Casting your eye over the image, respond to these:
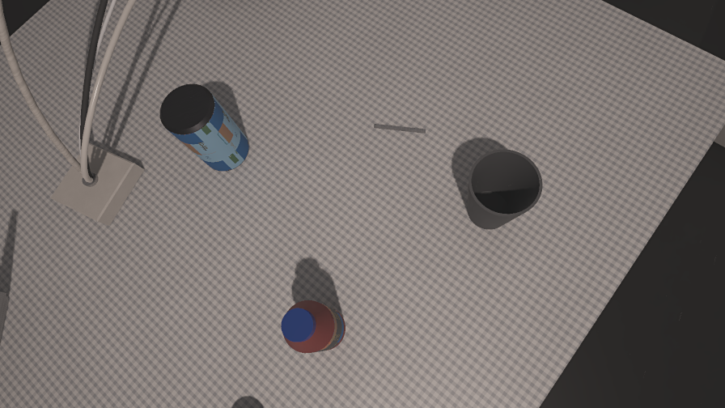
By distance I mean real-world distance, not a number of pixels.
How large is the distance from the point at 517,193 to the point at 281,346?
1.108ft

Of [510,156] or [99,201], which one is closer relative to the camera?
[510,156]

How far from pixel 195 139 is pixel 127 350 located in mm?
281

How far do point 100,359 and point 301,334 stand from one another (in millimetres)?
322

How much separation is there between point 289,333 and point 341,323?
0.356ft

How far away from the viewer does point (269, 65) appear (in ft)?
2.122

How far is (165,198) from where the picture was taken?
1.961ft

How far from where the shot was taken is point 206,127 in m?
0.495

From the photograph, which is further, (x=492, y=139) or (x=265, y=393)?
(x=492, y=139)

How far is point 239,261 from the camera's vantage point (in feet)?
1.838

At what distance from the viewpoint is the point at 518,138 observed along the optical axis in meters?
0.572

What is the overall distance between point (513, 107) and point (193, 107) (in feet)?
1.349

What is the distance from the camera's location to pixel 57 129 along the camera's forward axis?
2.133ft

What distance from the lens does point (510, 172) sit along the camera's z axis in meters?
0.496

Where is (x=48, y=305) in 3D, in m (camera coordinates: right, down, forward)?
(-0.415, 0.134, 0.568)

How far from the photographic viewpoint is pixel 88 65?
1.658 feet

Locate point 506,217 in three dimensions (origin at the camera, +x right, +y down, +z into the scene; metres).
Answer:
(0.150, 0.014, 0.445)

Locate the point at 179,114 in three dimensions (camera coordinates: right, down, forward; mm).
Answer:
(-210, -103, 492)

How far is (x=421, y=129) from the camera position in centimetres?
58.4

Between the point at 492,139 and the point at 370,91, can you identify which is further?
the point at 370,91

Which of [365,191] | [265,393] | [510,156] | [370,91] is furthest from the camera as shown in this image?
[370,91]

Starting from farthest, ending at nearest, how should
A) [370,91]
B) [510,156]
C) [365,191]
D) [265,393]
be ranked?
[370,91] > [365,191] > [265,393] > [510,156]

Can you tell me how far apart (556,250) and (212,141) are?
0.439 metres
